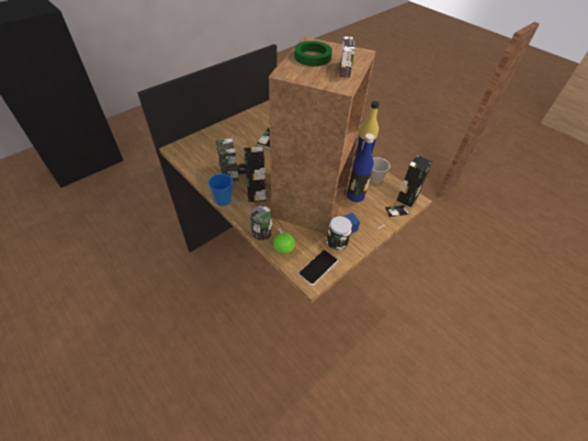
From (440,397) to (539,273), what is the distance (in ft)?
3.621

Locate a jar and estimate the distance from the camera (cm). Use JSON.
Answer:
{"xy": [261, 222], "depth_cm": 125.4}

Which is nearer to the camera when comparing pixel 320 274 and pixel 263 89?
pixel 320 274

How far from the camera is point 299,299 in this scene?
2087 millimetres

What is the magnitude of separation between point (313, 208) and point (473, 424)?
1340 millimetres

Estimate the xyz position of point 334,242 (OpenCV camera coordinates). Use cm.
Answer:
(14.5, 7.7, 127.7)

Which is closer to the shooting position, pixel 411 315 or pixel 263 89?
pixel 263 89

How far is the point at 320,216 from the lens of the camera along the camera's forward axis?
1300 mm

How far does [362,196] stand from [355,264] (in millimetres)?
313

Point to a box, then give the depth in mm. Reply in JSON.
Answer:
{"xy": [413, 180], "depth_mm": 1375}

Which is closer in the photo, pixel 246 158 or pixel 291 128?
pixel 291 128

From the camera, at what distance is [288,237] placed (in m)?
1.262

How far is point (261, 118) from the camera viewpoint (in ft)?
6.023

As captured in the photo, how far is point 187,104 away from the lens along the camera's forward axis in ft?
5.299

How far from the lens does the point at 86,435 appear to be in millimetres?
1616

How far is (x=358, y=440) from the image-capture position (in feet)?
5.381

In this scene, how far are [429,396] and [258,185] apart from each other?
1.342m

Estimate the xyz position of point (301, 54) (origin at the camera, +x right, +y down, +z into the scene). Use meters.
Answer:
(0.022, -0.465, 1.010)

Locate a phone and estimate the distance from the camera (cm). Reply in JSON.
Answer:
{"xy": [318, 267], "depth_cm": 125.5}

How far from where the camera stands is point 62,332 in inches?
75.35
